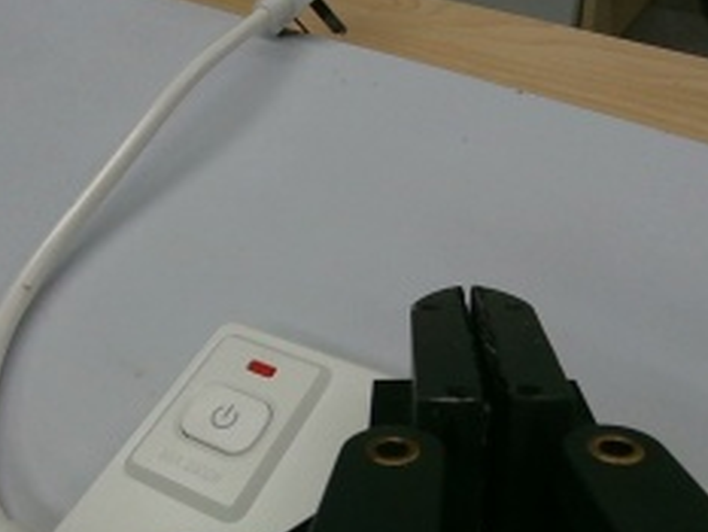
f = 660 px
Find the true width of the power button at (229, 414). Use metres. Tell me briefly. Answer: Maybe 0.012 m.
